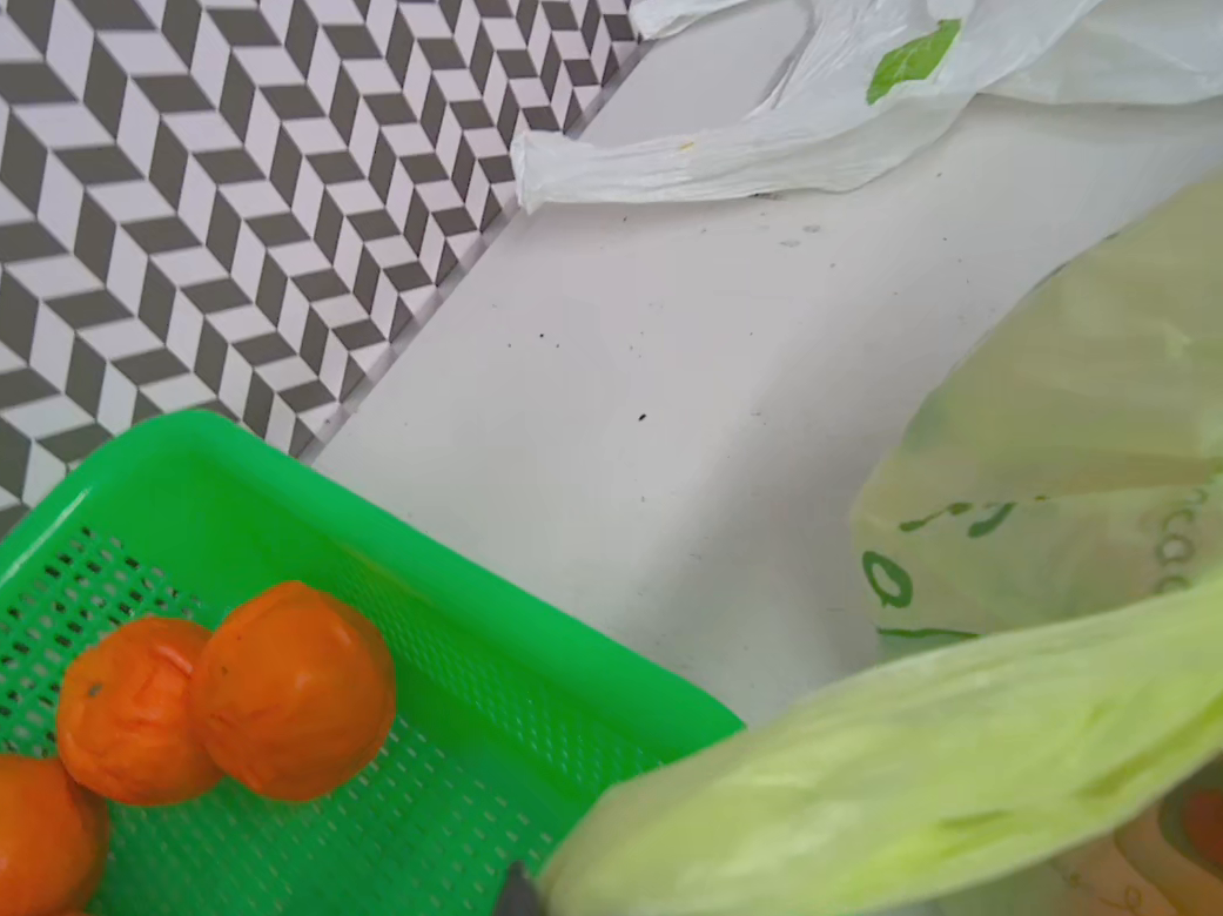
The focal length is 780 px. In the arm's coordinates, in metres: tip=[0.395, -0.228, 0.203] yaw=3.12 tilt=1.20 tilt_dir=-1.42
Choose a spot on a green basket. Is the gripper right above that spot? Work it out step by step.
Green basket: pixel (313, 915)
Where the gripper would land: (508, 888)
Gap right in the picture ≈ -0.161 m
Gap up in the picture ≈ 0.042 m (measured in the arm's xy plane; from this camera angle, the point appears below the landing spot)
Picture right, in the arm's axes = (cos(yaw), sin(yaw)) = (cos(3.12), sin(3.12)) = (-1.000, 0.022)
Picture up, in the arm's axes = (-sin(yaw), cos(yaw)) = (-0.022, -1.000)
Move = gap right × picture right + gap up × picture up = -0.161 × (-1.000, 0.022) + 0.042 × (-0.022, -1.000) = (0.160, -0.046) m
New position = tip + move = (0.395, -0.228) + (0.160, -0.046) = (0.555, -0.274) m
Length of the move = √(0.160² + (-0.046)²) = 0.166 m
Lined up (within 0.02 m)? 0.166 ≥ 0.02, so no
